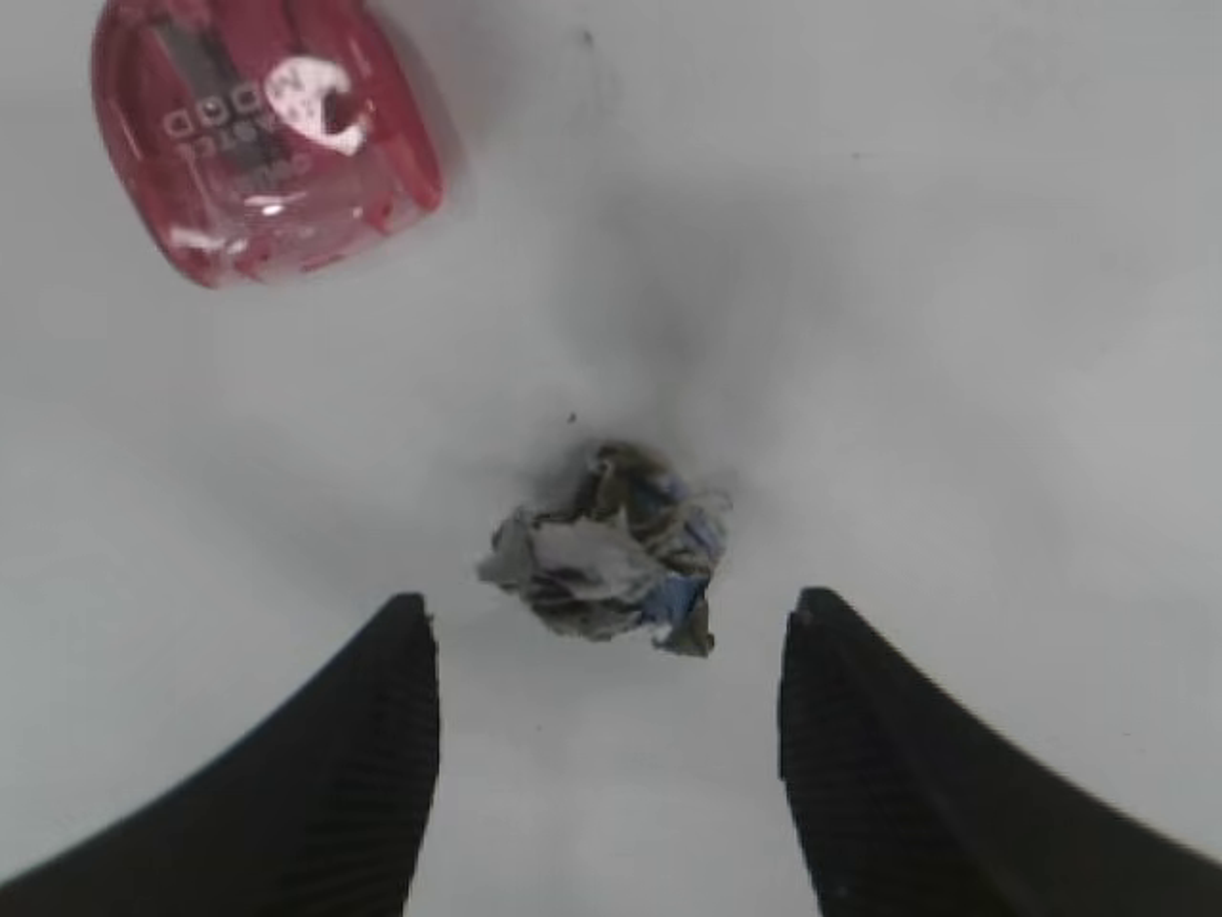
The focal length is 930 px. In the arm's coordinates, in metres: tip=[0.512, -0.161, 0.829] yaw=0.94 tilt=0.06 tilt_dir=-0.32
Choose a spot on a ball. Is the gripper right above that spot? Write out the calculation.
Ball: pixel (608, 558)
Going straight down, the gripper lands at: (603, 576)
Error right in the image ≈ 0.001 m
Error up in the image ≈ 0.004 m
Image right, in the arm's axes = (cos(yaw), sin(yaw)) = (cos(0.94), sin(0.94)) = (0.590, 0.808)
Image up, in the arm's axes = (-sin(yaw), cos(yaw)) = (-0.808, 0.590)
Move = error right * image right + error up * image up = 0.001 * (0.590, 0.808) + 0.004 * (-0.808, 0.590) = (-0.003, 0.003) m
Target = tip + move = (0.512, -0.161) + (-0.003, 0.003) = (0.509, -0.158) m
Distance to move = sqrt((-0.003)^2 + 0.003^2) = 0.004 m
Lined up (within 0.02 m)? 0.004 < 0.02, so yes
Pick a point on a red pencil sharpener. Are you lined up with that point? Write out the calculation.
Red pencil sharpener: pixel (270, 134)
Going straight down, the gripper lands at: (603, 576)
Error right in the image ≈ -0.041 m
Error up in the image ≈ 0.056 m
Image right, in the arm's axes = (cos(yaw), sin(yaw)) = (cos(0.94), sin(0.94)) = (0.590, 0.808)
Image up, in the arm's axes = (-sin(yaw), cos(yaw)) = (-0.808, 0.590)
Move = error right * image right + error up * image up = -0.041 * (0.590, 0.808) + 0.056 * (-0.808, 0.590) = (-0.069, 0.000) m
Target = tip + move = (0.512, -0.161) + (-0.069, 0.000) = (0.443, -0.161) m
Distance to move = sqrt((-0.069)^2 + 0.000^2) = 0.069 m
Lined up (within 0.02 m)? 0.069 >= 0.02, so no
